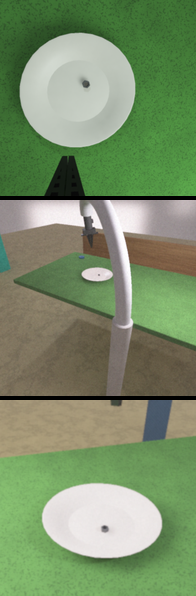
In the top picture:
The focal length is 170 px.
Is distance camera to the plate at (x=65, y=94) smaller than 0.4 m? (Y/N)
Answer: Y
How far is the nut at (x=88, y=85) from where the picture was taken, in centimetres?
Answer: The nut at (x=88, y=85) has a depth from the camera of 32.0 cm.
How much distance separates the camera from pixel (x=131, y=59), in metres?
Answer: The z-distance from the camera to pixel (x=131, y=59) is 0.339 m.
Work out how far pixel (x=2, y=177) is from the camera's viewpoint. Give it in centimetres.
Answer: In this image, the depth of pixel (x=2, y=177) is roughly 33.0 cm.
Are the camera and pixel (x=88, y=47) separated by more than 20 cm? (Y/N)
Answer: Y
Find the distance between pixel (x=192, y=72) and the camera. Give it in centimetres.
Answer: Pixel (x=192, y=72) sits 37.9 cm from the camera.
